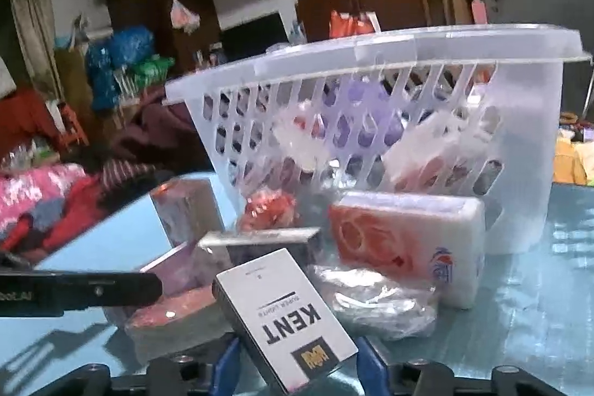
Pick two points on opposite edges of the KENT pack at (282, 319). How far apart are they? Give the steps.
Real size: about 4.7 cm
Opposite edges: (246, 262), (319, 377)
Size in pixels = sqrt((319 - 246)^2 + (377 - 262)^2) = 136 px
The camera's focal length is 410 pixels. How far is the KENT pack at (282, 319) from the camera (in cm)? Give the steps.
Distance = focal length * real size / size in pixels = 410 * 4.7 / 136 = 14.2 cm
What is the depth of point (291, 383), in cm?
11.9
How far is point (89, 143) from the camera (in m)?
3.225
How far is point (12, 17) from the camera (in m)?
2.549
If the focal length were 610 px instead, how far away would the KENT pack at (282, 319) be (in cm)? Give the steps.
Distance = focal length * real size / size in pixels = 610 * 4.7 / 136 = 21.1 cm
